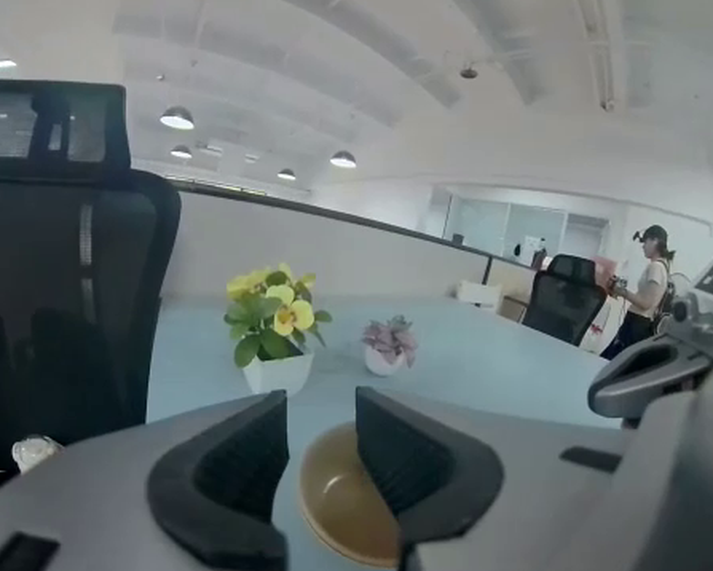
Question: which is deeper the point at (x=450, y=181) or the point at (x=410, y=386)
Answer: the point at (x=450, y=181)

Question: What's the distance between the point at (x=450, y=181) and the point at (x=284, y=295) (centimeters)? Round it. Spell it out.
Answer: four hundred thirty-one centimetres

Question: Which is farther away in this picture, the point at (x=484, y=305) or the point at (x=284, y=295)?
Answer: the point at (x=484, y=305)

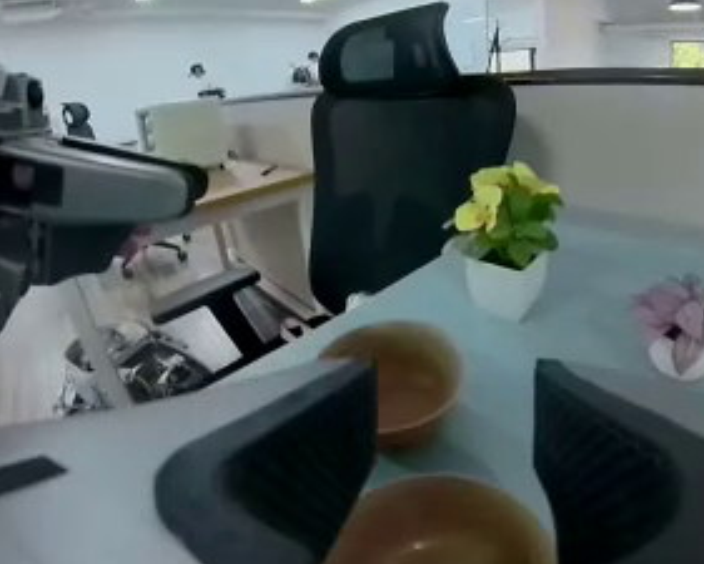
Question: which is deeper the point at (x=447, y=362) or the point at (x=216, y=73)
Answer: the point at (x=216, y=73)

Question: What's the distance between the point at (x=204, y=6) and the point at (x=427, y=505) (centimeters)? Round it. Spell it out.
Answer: five hundred eighty-five centimetres

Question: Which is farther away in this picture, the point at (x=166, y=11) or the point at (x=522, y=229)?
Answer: the point at (x=166, y=11)

